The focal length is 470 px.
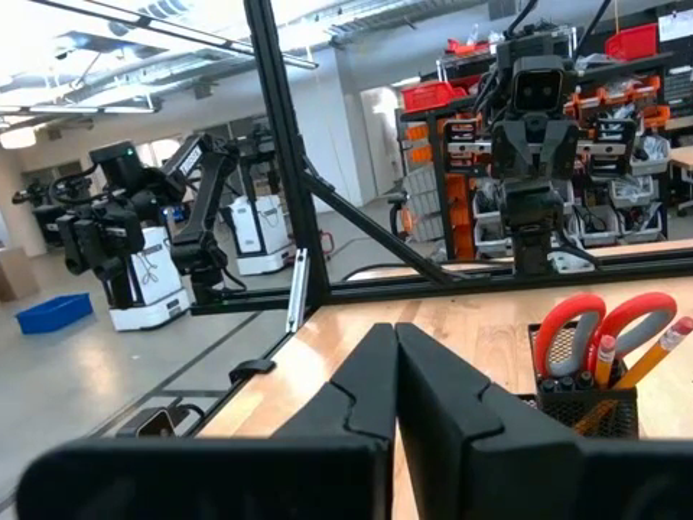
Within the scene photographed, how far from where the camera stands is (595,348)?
10.12 inches

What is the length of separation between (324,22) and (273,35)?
4651 millimetres

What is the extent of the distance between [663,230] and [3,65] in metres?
5.958

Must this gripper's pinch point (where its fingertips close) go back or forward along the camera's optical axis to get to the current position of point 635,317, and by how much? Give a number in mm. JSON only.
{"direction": "forward", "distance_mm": 132}

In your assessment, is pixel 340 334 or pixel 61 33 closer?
pixel 340 334

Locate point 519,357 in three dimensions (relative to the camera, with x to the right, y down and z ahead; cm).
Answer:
(19.3, 10.9, 52.1)

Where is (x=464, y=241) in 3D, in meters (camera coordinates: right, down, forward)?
(0.604, -0.093, 2.402)

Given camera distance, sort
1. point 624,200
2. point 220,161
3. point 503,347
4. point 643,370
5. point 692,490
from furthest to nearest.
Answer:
point 624,200
point 220,161
point 503,347
point 643,370
point 692,490

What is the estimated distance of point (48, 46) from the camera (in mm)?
4843

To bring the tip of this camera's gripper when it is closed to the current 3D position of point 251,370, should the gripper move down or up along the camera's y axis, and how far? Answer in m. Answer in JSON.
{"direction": "down", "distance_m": 0.127}

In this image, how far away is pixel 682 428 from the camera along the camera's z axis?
363 millimetres

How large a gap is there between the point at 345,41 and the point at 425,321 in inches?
194.00

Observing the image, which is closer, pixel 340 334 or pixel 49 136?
pixel 340 334

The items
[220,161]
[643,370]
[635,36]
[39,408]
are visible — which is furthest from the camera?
[39,408]

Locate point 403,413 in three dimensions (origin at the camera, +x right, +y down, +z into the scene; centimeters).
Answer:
(1.1, 2.9, 8.7)

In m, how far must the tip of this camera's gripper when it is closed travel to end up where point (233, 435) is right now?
0.424

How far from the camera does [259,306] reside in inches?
35.18

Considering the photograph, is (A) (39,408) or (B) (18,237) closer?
(A) (39,408)

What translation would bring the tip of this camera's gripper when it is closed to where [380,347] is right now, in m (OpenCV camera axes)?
(-0.004, -0.002, -0.020)

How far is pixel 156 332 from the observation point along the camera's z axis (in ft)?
11.946

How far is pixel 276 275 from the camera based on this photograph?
155.54 inches

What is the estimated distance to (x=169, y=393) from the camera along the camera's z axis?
100.35 inches

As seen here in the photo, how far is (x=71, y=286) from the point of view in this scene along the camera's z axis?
209.69 inches

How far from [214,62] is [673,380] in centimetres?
555.7

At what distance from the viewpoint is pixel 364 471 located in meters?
0.034

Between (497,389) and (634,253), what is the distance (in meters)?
0.783

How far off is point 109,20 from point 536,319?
4994 mm
